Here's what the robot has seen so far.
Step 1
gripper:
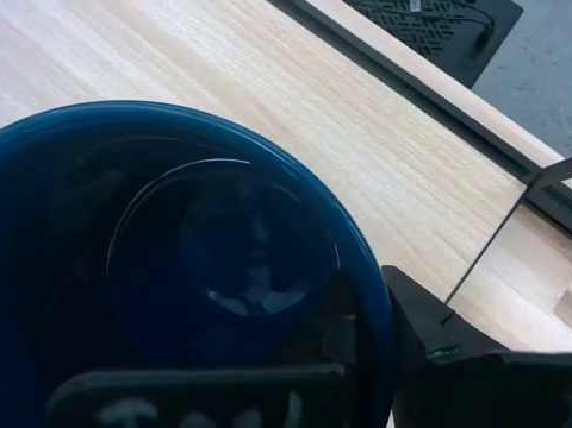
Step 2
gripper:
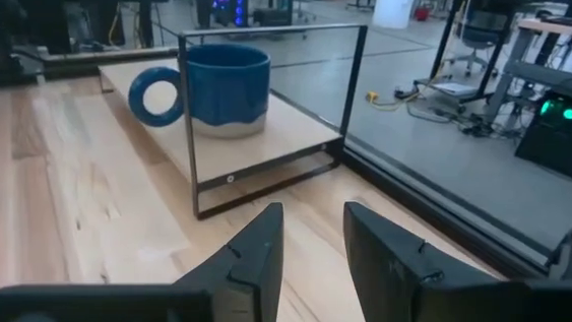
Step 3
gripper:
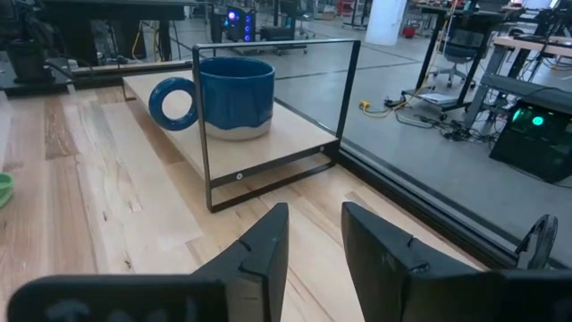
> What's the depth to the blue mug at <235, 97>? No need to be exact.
36 cm
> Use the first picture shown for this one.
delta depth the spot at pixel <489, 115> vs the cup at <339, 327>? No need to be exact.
19 cm
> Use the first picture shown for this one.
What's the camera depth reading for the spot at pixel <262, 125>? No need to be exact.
24 cm
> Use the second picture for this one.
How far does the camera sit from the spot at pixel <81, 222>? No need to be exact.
32 cm
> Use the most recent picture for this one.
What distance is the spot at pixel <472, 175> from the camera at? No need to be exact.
215 cm
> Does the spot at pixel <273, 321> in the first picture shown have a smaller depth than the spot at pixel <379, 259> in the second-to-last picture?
no
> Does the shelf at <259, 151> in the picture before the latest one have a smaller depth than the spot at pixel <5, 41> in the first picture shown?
no
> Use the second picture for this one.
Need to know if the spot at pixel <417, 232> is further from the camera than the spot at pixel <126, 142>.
no
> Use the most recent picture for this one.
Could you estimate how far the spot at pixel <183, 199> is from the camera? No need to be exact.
35 cm
